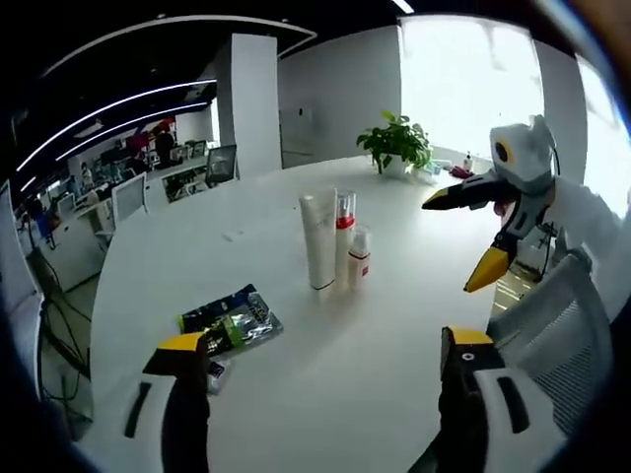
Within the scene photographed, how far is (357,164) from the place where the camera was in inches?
52.34

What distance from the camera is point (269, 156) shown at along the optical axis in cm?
293.2

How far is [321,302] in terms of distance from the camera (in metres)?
0.33

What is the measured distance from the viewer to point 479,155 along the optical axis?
65.67 inches

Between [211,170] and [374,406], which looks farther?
[211,170]

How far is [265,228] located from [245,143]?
8.382 feet

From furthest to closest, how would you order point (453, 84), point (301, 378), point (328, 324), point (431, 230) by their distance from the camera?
point (453, 84) > point (431, 230) > point (328, 324) > point (301, 378)

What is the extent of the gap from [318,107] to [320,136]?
19.95 inches

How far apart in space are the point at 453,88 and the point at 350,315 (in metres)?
2.62

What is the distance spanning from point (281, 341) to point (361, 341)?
114 mm

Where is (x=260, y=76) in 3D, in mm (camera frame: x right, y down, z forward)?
(-847, -2316, 2265)

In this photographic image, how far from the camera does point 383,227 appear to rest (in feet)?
1.80

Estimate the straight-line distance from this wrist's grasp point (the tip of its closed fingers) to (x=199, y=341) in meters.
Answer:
0.07

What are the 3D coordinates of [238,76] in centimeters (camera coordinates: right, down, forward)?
(-111.1, -218.9, 205.6)

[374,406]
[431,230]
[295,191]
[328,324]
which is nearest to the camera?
[374,406]

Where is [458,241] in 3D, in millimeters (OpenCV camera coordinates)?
(379, 15, 472)

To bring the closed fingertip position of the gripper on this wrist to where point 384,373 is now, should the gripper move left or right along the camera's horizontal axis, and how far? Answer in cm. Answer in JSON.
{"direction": "right", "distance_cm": 8.6}

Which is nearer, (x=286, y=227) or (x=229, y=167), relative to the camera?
(x=286, y=227)

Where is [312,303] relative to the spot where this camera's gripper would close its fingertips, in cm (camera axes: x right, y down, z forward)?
(-0.9, 6.0, 20.7)

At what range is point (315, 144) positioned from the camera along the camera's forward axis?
10.933 ft

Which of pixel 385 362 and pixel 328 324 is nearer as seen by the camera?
pixel 385 362

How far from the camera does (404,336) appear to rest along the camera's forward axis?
26.2 cm

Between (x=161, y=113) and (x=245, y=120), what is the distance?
3.34 m

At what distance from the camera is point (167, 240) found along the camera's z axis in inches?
20.33

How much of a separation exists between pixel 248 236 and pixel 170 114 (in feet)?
18.01

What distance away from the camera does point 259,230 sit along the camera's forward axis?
1.815 feet

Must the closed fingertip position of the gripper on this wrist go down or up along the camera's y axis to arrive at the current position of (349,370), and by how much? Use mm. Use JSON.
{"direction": "down", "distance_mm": 122}
